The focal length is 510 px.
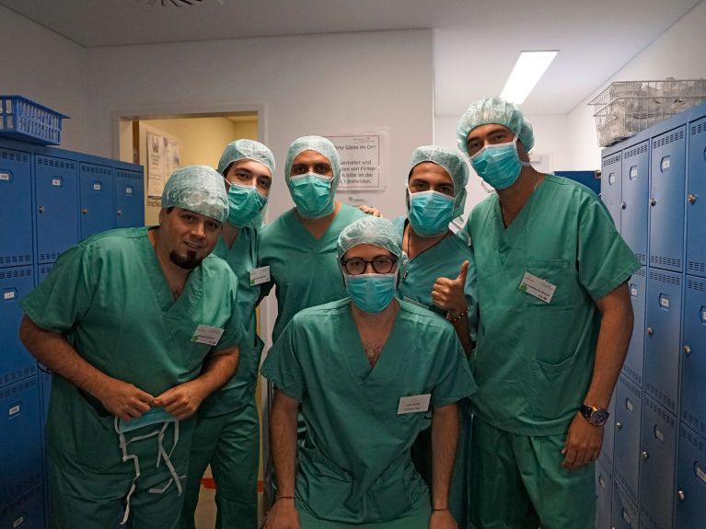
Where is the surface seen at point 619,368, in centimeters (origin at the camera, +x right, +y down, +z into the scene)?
(84, 33, 160)

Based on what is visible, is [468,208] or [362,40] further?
[468,208]

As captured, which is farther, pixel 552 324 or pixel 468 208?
pixel 468 208

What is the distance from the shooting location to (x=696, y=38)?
10.1 feet

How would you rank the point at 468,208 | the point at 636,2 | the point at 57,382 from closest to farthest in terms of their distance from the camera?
the point at 57,382, the point at 636,2, the point at 468,208

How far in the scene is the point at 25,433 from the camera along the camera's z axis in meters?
2.41

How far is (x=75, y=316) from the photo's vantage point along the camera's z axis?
1.54 m

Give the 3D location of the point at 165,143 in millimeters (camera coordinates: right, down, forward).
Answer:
(-1678, -1086, 4566)

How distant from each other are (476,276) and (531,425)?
542 mm

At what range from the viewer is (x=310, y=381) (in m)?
1.67

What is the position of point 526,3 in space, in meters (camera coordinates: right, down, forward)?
(1.01, -1.52, 2.98)

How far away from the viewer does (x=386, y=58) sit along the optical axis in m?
3.43

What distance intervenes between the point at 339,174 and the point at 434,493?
4.27 feet

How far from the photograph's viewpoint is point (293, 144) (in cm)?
219

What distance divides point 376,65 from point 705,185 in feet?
7.25

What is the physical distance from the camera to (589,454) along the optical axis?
63.0 inches

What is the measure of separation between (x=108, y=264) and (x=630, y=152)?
2418mm

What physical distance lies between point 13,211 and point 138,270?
1182 millimetres

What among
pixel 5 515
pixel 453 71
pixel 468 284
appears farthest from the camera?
pixel 453 71

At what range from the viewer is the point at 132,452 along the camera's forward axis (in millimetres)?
1589

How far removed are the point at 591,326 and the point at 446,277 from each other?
0.52 meters

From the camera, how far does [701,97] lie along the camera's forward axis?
2.44 metres

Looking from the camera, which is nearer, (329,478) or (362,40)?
(329,478)
